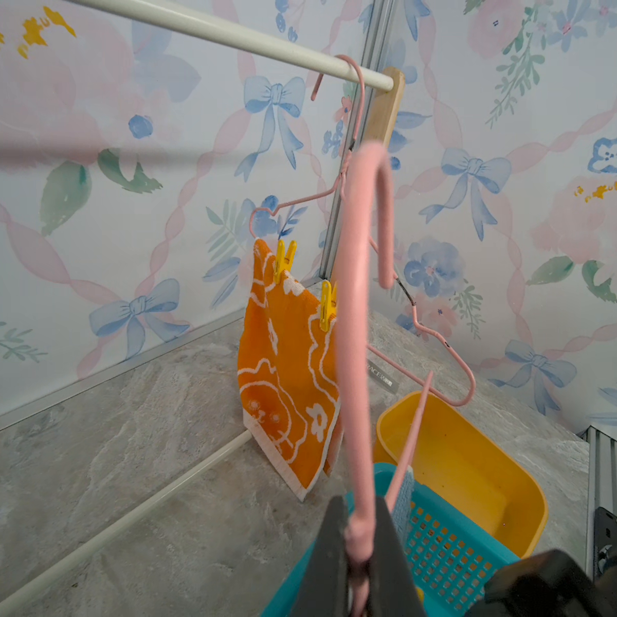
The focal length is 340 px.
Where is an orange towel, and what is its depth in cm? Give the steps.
Position in the image: (288, 376)
Edge pixels: (280, 282), (297, 496)
Apparent size = sqrt((297 - 280)^2 + (496 - 282)^2) = 215 px
Physical size: about 27.3 cm
Distance from the camera = focal length * physical size / apparent size = 340 * 27.3 / 215 = 43.2 cm
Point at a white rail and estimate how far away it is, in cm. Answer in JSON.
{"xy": [171, 20], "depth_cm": 18.7}
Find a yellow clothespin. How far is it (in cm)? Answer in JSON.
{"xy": [284, 260], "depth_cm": 44.5}
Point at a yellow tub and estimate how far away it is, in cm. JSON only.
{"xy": [463, 466], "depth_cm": 57.1}
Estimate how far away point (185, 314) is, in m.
0.644
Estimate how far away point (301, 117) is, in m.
0.665
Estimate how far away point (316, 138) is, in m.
0.722
